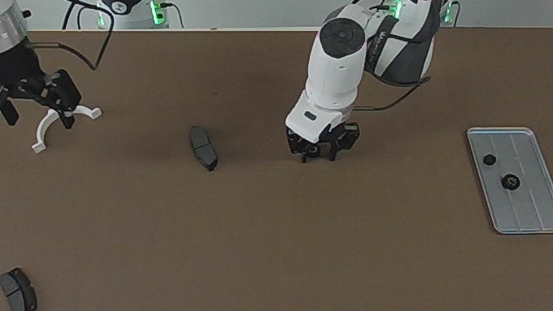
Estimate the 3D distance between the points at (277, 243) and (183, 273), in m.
0.176
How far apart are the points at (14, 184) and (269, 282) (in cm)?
53.6
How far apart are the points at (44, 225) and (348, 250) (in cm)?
56.5
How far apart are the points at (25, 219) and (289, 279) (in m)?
0.508
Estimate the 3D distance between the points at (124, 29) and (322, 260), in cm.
83.3
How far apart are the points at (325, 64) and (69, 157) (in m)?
0.586
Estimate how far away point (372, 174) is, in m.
1.009
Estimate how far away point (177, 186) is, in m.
0.985
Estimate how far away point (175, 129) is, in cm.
106.4
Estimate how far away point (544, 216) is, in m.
0.960
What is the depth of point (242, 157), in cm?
102.4
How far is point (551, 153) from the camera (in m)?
1.042
